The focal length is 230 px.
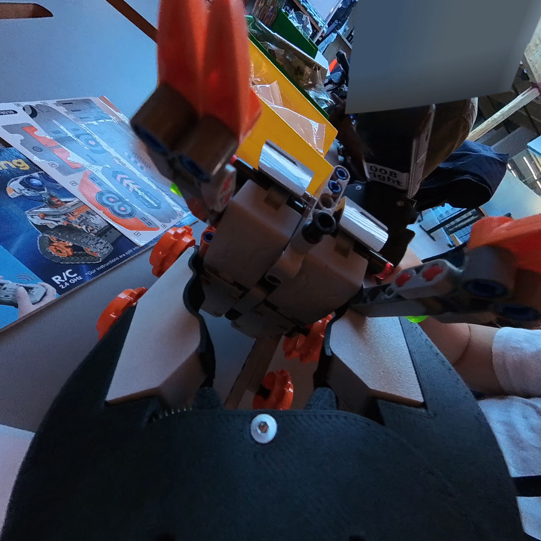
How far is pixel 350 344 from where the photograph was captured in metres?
0.073

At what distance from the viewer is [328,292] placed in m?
0.091

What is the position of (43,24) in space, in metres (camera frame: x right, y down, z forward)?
(-0.269, -0.291, 0.269)

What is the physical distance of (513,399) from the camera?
298 millimetres

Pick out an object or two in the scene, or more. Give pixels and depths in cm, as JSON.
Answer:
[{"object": "grey table", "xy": [52, 351], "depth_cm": 14.2}, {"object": "yellow bin", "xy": [290, 128], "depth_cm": 30.6}]

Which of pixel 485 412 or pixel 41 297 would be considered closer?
pixel 41 297

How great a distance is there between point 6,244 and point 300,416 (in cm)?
21.3

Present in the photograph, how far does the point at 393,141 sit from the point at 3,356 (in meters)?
0.270

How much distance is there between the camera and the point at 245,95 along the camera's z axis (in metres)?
0.055

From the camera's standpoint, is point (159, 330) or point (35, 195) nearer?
point (159, 330)

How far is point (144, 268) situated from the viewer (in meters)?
0.201

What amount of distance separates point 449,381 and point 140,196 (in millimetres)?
271

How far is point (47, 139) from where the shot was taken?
203mm

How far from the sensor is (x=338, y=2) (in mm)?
2443

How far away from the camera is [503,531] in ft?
0.131

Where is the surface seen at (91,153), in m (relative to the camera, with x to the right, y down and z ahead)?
(-0.176, -0.115, 0.223)

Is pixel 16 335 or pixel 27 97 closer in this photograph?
pixel 16 335

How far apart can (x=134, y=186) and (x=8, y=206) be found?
0.311ft
